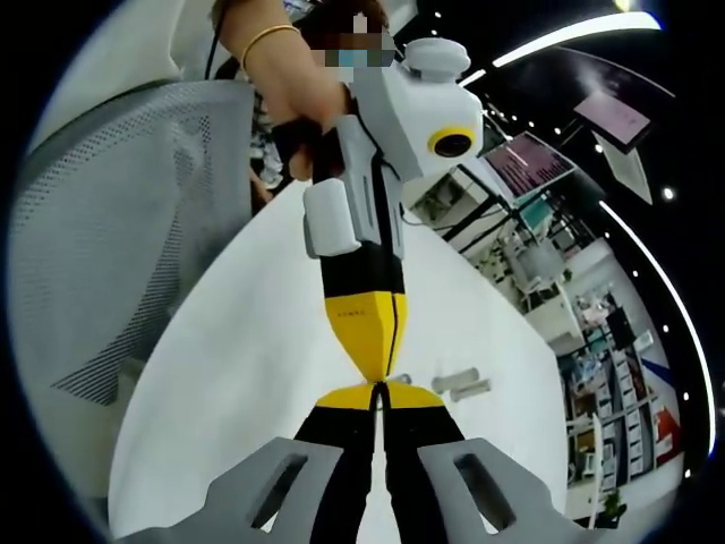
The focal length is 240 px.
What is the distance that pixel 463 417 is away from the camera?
298 millimetres

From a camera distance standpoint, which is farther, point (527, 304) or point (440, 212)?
point (527, 304)

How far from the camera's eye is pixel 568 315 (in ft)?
8.265

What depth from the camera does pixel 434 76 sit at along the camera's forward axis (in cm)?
8.8

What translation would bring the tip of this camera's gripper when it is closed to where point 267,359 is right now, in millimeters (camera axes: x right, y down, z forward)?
(-99, 12, 65)

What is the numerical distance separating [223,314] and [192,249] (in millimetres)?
80

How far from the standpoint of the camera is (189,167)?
0.482 feet

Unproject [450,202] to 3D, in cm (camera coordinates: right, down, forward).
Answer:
(74.3, -73.4, 220.1)

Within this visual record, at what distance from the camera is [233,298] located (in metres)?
0.198

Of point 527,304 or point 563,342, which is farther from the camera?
point 527,304

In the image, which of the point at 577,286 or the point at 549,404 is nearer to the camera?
the point at 549,404

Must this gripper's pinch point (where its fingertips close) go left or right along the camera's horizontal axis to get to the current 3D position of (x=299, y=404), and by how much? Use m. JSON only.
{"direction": "left", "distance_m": 0.071}

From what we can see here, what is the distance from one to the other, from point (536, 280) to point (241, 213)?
256.8 centimetres

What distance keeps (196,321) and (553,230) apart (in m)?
6.721

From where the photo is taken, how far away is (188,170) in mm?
148

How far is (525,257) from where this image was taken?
7.855 ft

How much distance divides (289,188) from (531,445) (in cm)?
74.0

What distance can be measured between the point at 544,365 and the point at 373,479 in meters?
0.788

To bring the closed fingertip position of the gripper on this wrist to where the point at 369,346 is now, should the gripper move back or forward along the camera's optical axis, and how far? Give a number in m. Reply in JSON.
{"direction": "back", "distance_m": 0.022}

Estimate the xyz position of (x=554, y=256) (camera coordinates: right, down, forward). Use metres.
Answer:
(2.144, -0.243, 2.275)

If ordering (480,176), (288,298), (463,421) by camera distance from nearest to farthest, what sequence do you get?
(288,298)
(463,421)
(480,176)

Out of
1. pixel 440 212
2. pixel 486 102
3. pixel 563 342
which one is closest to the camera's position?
pixel 440 212

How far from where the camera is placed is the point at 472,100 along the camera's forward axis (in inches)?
3.54

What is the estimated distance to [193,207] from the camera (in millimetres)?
174

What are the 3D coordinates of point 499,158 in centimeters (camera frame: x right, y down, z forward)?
(43.2, -41.3, 68.0)

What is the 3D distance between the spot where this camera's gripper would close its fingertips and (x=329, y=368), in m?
0.115

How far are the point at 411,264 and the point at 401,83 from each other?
34.3cm
